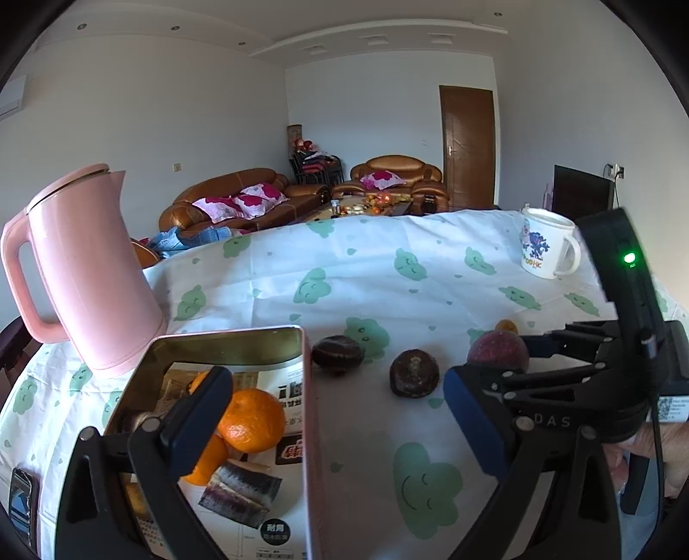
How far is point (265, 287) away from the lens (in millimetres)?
348

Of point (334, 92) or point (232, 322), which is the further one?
point (334, 92)

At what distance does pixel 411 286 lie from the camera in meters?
0.334

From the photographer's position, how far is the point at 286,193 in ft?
10.893

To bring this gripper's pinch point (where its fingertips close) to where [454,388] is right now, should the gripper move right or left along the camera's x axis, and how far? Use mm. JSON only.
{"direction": "right", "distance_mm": 49}

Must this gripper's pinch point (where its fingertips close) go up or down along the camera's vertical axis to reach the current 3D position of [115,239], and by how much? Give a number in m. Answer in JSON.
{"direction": "up", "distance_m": 0.095}

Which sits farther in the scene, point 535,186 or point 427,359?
point 535,186

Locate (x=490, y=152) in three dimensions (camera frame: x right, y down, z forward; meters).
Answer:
(2.439, -2.259, 3.219)

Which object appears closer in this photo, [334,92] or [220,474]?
[220,474]

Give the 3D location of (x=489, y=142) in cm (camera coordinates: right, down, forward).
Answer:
(242.0, -240.4, 313.6)

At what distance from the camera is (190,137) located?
7.375 feet

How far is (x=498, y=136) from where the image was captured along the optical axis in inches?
118.96

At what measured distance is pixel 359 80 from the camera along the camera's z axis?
10.608ft

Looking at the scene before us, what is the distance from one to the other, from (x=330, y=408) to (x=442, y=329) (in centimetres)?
14.2

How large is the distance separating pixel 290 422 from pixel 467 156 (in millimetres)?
4467

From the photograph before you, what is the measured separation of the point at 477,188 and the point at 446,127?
43.29 inches

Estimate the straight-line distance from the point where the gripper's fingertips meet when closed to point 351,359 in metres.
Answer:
0.077

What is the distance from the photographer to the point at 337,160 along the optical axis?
153.71 inches

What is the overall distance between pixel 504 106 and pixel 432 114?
1192 mm

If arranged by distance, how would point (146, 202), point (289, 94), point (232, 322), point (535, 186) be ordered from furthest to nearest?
point (289, 94) → point (535, 186) → point (146, 202) → point (232, 322)

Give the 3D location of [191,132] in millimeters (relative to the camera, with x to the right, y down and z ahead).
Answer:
(-1651, -1844, 2226)

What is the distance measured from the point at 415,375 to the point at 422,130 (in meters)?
4.358

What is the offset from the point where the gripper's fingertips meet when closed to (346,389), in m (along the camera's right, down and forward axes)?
(0.008, 0.042, 0.075)

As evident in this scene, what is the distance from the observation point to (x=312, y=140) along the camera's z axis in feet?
13.098

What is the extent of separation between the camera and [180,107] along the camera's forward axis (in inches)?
77.47

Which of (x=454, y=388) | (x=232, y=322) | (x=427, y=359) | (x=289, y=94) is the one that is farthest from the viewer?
(x=289, y=94)

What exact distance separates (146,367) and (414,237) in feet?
1.279
